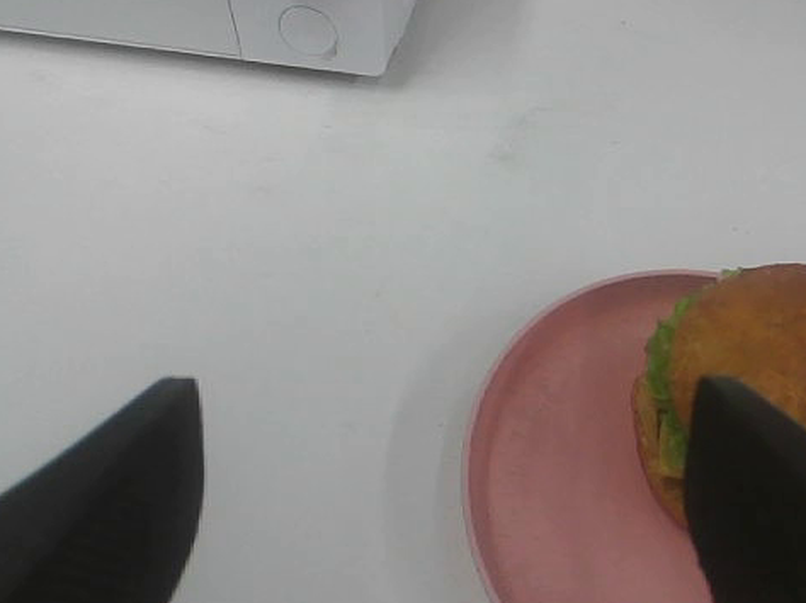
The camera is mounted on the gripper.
gripper to the pink plate near (563, 493) move?? left right up down fwd back
Measure in cm. Tell me briefly. Approximately 5.6 cm right, 17.2 cm down and 19.9 cm forward.
In this picture, how far from the camera is the burger near (801, 367) in cm? Tell me briefly. It's roughly 27.5 cm from the lens.
Compared with the jaws, is the burger near (801, 367) on the left or the right? Tell me briefly. For the burger near (801, 367), it's right.
